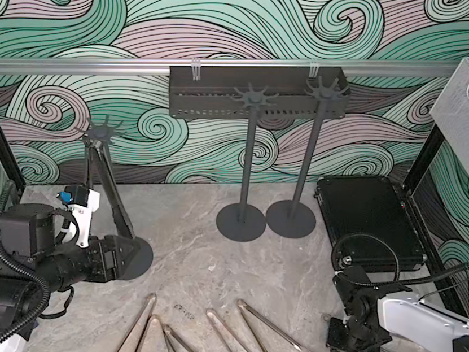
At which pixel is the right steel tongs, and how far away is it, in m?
(214, 328), 0.941 m
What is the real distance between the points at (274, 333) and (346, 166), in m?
0.585
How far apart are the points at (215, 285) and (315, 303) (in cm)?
24.4
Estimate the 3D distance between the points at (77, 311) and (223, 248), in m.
0.402
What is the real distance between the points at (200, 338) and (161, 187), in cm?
49.7
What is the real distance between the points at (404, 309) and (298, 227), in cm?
54.5
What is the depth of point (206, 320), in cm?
95.7
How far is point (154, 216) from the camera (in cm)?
117.9
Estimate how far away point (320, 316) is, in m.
0.963
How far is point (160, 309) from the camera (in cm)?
98.2
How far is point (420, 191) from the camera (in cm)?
126.1
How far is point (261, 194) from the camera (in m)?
1.237
